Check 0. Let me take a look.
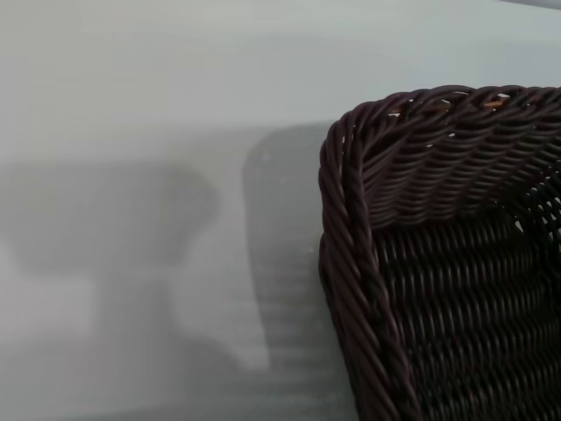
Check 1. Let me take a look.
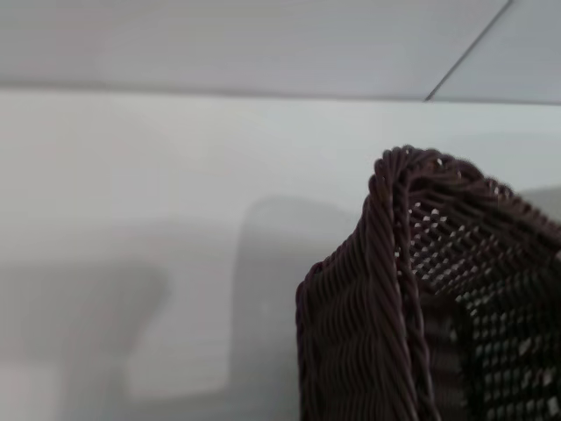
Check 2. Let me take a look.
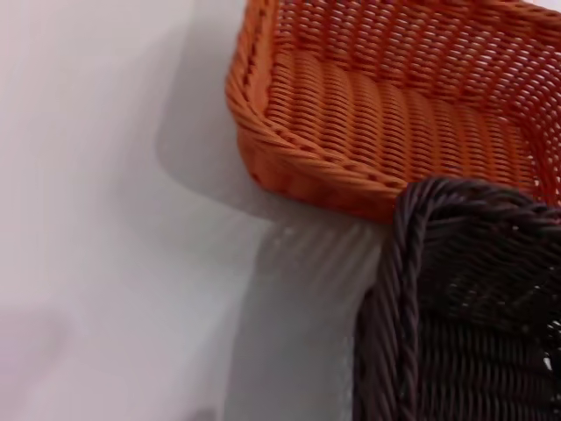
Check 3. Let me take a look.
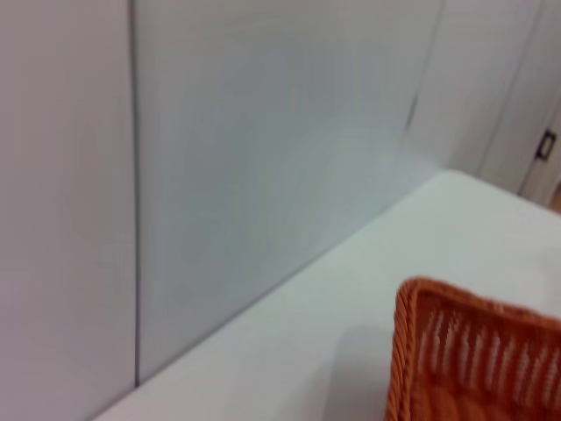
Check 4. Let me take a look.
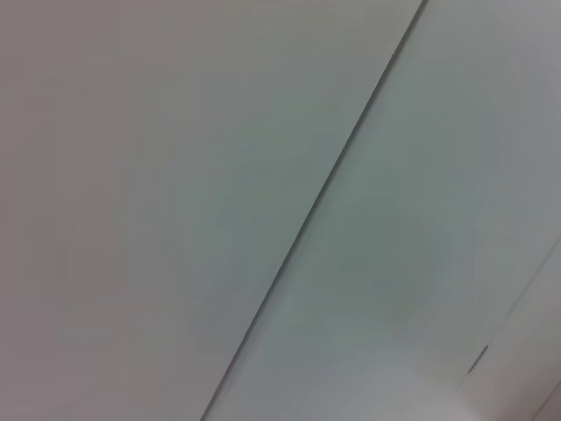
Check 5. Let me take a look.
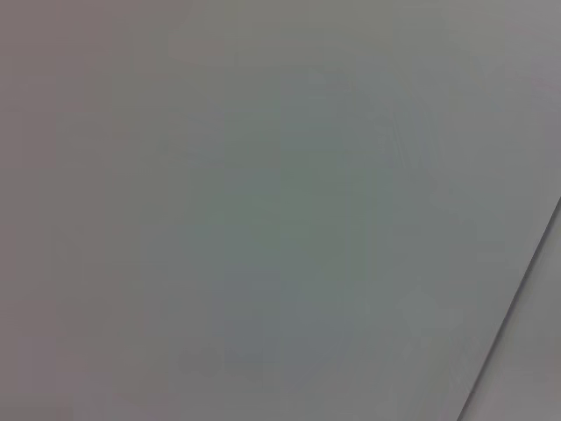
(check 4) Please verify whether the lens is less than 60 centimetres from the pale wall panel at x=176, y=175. Yes.
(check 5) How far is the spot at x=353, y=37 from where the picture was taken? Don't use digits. Twenty-nine centimetres.
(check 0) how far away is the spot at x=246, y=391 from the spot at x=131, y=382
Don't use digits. Five centimetres.
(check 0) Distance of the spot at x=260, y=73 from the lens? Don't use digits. Thirty-two centimetres.
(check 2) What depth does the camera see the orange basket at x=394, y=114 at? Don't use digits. Forty-one centimetres.
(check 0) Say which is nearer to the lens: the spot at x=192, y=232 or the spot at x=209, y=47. The spot at x=192, y=232.
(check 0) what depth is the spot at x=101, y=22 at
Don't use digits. Thirty centimetres.
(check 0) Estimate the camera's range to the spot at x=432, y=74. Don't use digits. Thirty-seven centimetres.
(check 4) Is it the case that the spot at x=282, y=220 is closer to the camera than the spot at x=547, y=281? Yes.
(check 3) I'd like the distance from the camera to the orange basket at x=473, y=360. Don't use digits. Forty-five centimetres.
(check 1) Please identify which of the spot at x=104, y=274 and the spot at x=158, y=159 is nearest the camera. The spot at x=104, y=274.
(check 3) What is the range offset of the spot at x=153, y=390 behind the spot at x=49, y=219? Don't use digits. Fourteen centimetres.
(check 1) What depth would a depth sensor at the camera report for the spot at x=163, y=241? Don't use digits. Thirty-four centimetres.
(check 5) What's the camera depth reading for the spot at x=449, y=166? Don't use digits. Thirty-two centimetres.
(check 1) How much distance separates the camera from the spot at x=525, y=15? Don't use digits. Forty-two centimetres.
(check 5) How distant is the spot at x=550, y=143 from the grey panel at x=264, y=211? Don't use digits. Nineteen centimetres.
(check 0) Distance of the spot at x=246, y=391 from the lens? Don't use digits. Twenty-five centimetres.
